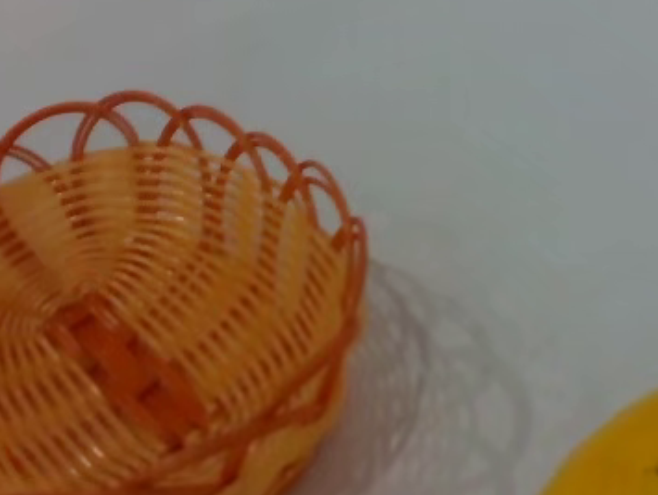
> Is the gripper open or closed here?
No gripper is visible.
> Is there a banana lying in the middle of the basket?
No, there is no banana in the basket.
> Give me the direct distance from the surface at (568, 99) to the basket at pixel (102, 321). (Unit: meters) Round it.
About 0.17 m
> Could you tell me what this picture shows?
An orange and tan woven basket with a looped rim sits on a pale surface, with part of a yellow object at the lower right.
> How far back from the lens is the basket at pixel (102, 321) (meters)? Round it.
About 0.34 m
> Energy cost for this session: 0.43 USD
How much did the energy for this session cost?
0.43 USD
> Determine the distance from the surface at (417, 369) to the surface at (553, 249). (Unit: meters) Round it.
About 0.06 m
